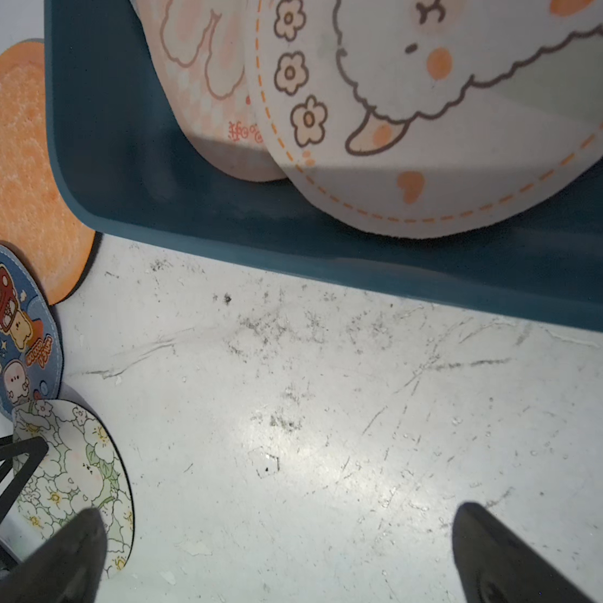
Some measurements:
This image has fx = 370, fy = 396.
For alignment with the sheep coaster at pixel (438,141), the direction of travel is right.
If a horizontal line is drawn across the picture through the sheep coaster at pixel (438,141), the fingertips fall below it.
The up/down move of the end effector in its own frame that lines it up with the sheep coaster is 3.2 in up.
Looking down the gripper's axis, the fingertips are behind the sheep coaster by 4.7 in.
